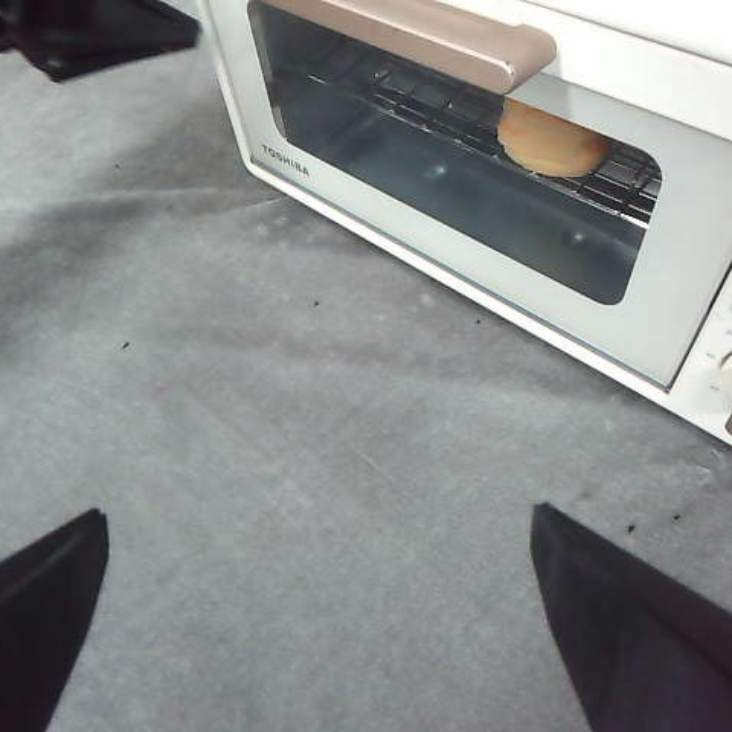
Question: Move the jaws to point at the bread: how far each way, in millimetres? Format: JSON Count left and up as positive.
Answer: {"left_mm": -105, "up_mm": 51}

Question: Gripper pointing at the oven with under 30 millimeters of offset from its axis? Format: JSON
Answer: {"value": false}

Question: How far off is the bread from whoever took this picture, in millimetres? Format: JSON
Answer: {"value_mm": 321}

